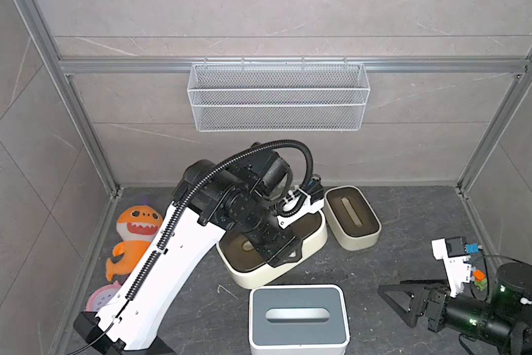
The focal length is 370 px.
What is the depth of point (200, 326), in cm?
92.3
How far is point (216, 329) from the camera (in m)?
0.922
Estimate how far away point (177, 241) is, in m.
0.441
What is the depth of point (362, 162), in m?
1.207
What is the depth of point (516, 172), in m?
1.024
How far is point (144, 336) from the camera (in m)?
0.447
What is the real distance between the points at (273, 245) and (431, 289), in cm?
24.6
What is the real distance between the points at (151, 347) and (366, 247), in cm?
73.4
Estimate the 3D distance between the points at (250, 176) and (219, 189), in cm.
7.4
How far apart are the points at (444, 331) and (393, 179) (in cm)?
52.6
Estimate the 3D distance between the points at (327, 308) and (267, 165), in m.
0.334
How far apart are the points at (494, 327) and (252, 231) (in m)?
0.366
